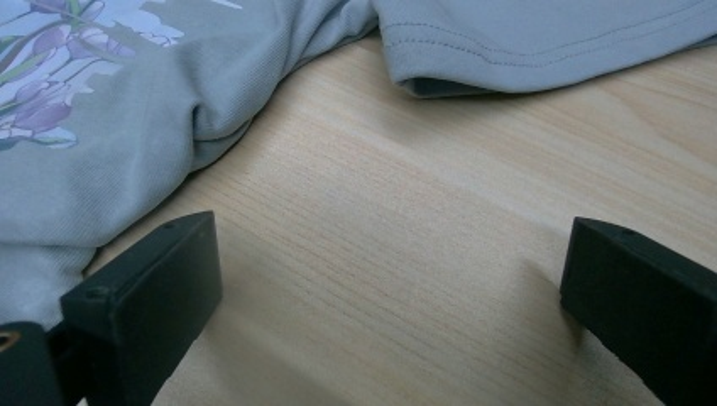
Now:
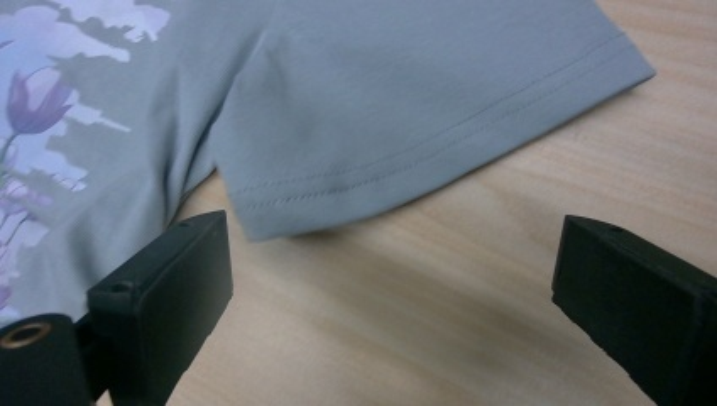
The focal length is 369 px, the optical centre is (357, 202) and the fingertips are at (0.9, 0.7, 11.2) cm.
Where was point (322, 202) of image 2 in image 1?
[475, 59]
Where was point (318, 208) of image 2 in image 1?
[472, 63]
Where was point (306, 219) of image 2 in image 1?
[462, 67]
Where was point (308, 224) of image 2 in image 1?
[463, 72]
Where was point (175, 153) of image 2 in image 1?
[301, 17]
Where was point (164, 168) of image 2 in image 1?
[292, 21]
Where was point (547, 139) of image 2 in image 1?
[659, 67]
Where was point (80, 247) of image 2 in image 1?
[187, 68]
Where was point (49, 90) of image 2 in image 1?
out of view
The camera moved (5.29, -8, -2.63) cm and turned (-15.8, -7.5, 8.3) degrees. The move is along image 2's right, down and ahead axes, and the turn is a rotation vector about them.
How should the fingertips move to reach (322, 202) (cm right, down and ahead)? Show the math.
Match in image 1: (475, 59)
Lens distortion: small
Without the rotation = (475, 59) rotated by (15.8, 7.5, -8.3) degrees = (522, -114)
Shift in y = -114 - 202 = -316 px
Pixels from centre = -114 - 202 = -316 px
Depth = (focal length * move down - pixels from centre * move ahead) / shift = (369 * (-8) - (-316) * (-2.63)) / (-316) = (-2952 - 831.08) / (-316) = -3783.08 / (-316) = 12.0 cm
Right of the camera = (x - centre x) * depth / focal length = (322 - 357) * 12.0 / 369 = -1.1 cm
Down from the camera = (y - centre y) * depth / focal length = (202 - 202) * 12.0 / 369 = 0.0 cm
From the fingertips = (right, down, depth) - fingertips = (-1.1, 0.0, 12.0) - (0.9, 0.7, 11.2) = (-2.0, -0.7, 0.8) cm
Between the fingers? maybe
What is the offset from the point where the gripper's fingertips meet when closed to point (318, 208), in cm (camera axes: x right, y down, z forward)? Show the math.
Match in image 1: (472, 63)
Lens distortion: small
Without the rotation = (472, 63) rotated by (15.8, 7.5, -8.3) degrees = (518, -107)
Shift in y = -107 - 208 = -315 px
Pixels from centre = -107 - 202 = -309 px
Depth = (focal length * move down - pixels from centre * move ahead) / shift = (369 * (-8) - (-309) * (-2.63)) / (-315) = (-2952 - 812.67) / (-315) = -3764.67 / (-315) = 12.0 cm
Right of the camera = (x - centre x) * depth / focal length = (318 - 357) * 12.0 / 369 = -1.3 cm
Down from the camera = (y - centre y) * depth / focal length = (208 - 202) * 12.0 / 369 = 0.2 cm
From the fingertips = (right, down, depth) - fingertips = (-1.3, 0.2, 12.0) - (0.9, 0.7, 11.2) = (-2.2, -0.5, 0.8) cm
Between the fingers? maybe
